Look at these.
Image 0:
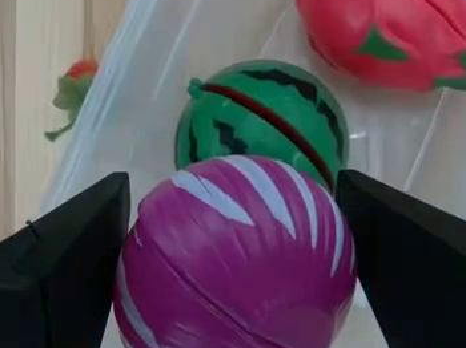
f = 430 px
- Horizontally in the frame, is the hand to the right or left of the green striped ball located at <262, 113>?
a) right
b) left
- b)
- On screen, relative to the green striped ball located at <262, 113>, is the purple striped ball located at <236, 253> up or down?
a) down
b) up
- a)
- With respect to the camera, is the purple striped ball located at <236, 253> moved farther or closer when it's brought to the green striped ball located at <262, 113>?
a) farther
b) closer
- a)
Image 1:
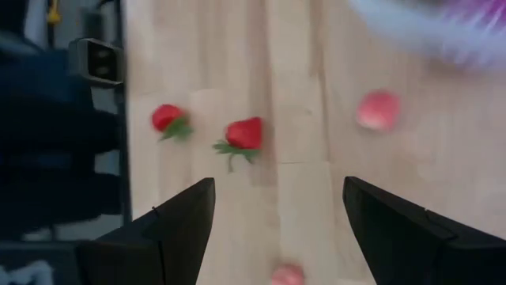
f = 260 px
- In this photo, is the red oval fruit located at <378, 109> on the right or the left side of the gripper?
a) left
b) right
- b)
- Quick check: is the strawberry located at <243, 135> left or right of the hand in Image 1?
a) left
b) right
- a)
